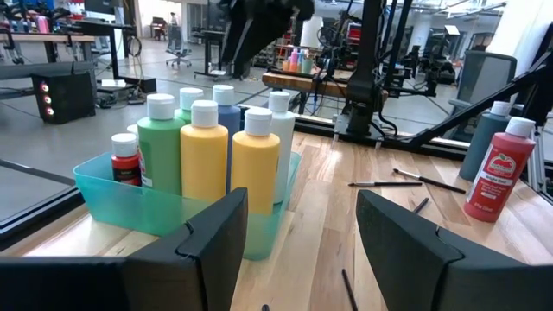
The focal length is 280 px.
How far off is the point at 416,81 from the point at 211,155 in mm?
2965

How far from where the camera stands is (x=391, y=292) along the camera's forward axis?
0.080 m

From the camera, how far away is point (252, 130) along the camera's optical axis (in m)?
0.286

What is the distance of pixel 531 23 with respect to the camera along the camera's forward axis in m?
1.775

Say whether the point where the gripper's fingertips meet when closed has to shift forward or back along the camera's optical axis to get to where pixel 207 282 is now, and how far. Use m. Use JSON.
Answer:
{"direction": "back", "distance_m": 0.046}

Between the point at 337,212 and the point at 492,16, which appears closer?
the point at 337,212

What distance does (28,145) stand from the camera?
7.638 feet

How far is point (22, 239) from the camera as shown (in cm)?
33.1

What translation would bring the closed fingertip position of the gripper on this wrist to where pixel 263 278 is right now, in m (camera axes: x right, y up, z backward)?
(-0.027, -0.113, -0.195)

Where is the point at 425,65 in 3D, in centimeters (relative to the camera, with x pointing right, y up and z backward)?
(138.5, 87.6, -261.9)

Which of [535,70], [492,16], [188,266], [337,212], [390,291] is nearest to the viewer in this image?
[188,266]

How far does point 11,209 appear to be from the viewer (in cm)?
158.3

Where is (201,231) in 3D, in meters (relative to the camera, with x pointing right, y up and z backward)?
(-0.019, -0.019, -0.070)

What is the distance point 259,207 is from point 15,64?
368.6cm

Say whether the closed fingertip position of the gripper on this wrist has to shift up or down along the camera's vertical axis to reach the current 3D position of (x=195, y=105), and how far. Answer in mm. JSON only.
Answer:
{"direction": "up", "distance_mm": 72}

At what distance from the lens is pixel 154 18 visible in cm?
450.5

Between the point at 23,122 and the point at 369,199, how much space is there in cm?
373.3

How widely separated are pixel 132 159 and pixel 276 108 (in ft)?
0.655

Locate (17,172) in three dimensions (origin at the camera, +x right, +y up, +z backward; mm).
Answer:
(-1833, -101, -1942)

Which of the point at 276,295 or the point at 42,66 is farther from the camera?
the point at 42,66

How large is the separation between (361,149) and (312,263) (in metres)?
0.445

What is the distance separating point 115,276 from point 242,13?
0.367m

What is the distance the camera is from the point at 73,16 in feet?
8.639

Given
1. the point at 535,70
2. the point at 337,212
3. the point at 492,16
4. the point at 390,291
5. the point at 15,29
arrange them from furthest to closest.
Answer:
the point at 492,16, the point at 15,29, the point at 535,70, the point at 337,212, the point at 390,291

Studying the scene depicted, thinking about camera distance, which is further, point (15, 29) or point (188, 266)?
point (15, 29)

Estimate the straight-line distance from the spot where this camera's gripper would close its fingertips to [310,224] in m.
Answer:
0.311

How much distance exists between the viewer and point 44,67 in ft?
8.887
